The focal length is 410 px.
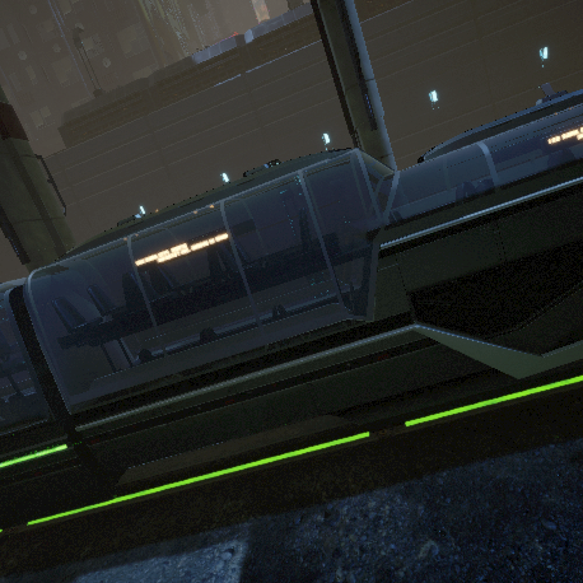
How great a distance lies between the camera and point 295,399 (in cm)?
743

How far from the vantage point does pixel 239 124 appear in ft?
76.8

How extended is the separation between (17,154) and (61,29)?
1020 inches

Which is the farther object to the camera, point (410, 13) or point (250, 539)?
point (410, 13)

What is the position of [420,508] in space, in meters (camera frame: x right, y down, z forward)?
(2.21, 3.73, 6.67)

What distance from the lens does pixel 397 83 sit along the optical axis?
22.2 metres

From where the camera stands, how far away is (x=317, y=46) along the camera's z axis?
22.2 metres

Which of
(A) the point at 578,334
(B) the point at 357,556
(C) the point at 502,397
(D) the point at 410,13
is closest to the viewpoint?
(B) the point at 357,556

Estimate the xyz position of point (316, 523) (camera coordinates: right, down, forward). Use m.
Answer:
(0.46, 4.27, 7.16)

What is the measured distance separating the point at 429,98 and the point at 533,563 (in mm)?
22560

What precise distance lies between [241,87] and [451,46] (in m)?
11.1

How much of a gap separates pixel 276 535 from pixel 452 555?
3.13 metres

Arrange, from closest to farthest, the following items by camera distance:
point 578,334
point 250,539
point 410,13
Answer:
1. point 578,334
2. point 250,539
3. point 410,13

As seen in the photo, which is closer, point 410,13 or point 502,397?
point 502,397

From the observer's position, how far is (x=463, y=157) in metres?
22.7

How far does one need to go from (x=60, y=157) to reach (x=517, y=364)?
26.6 m

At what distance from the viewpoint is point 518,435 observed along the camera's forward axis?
7525 mm

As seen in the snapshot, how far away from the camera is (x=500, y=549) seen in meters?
5.48

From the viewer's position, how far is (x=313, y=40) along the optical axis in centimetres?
2270

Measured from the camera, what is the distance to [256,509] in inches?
319

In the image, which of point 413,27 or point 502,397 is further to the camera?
point 413,27

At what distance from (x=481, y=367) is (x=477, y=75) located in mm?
20557

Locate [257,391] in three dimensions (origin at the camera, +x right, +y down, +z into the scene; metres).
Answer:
(-0.62, 1.88, 7.43)
